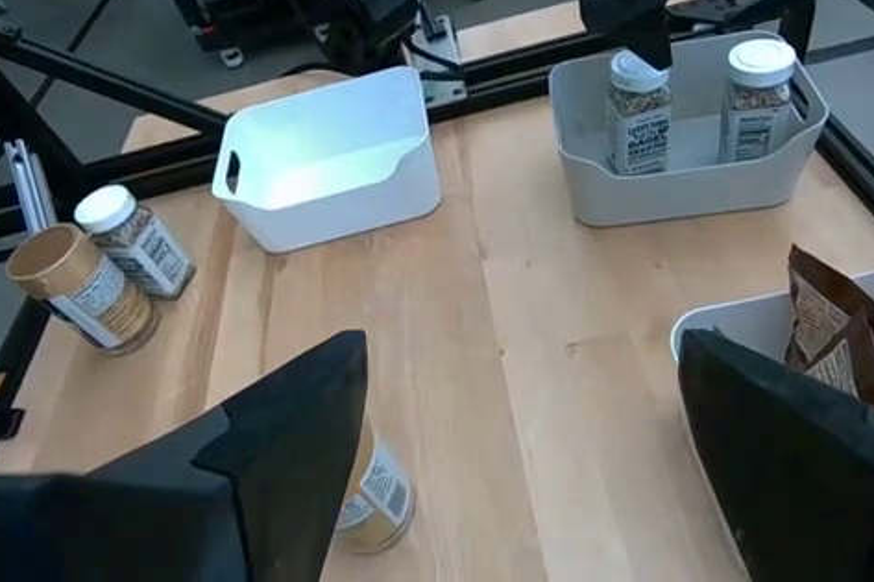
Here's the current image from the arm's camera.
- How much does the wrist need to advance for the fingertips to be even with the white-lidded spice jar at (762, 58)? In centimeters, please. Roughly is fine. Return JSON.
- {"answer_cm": 36}
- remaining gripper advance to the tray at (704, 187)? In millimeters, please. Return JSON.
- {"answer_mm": 347}
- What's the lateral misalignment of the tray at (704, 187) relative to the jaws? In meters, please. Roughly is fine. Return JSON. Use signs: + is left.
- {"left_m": -0.17}
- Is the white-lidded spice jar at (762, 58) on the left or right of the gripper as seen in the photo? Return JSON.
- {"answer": "right"}
